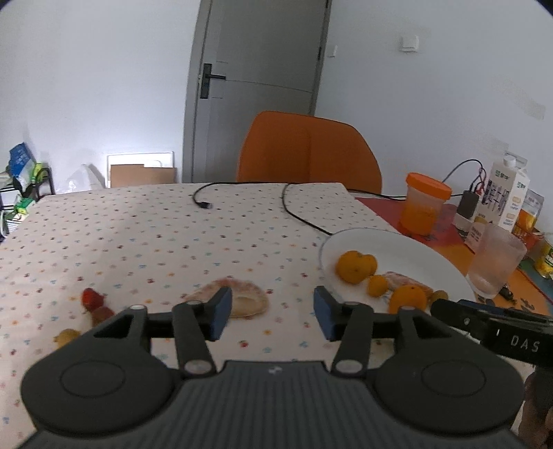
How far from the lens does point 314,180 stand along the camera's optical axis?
2.624ft

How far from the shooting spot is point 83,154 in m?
1.29

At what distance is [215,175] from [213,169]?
0.05 meters

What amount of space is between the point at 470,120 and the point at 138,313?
1.03 metres

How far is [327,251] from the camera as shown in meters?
0.29

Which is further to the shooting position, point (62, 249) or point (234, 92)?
point (234, 92)

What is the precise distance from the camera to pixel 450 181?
30.97 inches

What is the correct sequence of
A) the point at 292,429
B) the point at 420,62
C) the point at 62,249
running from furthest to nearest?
the point at 420,62 → the point at 62,249 → the point at 292,429

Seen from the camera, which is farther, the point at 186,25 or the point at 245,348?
the point at 186,25

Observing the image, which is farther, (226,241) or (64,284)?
(226,241)

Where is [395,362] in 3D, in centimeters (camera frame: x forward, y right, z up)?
(5.7, 3.2, -3.5)

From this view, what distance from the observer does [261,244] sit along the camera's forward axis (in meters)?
0.34

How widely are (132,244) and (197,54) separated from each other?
1468 millimetres

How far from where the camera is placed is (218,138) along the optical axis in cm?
156.7

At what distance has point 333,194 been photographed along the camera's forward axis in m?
0.56

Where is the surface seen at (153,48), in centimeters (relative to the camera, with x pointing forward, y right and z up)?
(114.8, -73.9, 110.8)

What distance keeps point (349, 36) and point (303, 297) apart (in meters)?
1.61

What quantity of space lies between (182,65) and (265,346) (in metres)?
1.64

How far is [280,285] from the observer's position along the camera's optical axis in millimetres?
276

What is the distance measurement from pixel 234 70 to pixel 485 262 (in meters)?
1.61

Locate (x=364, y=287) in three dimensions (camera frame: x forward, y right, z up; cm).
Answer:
(28.2, 10.3, -6.5)

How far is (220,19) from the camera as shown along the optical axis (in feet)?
3.81

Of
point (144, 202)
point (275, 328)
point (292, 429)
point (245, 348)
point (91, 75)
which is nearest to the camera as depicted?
point (292, 429)
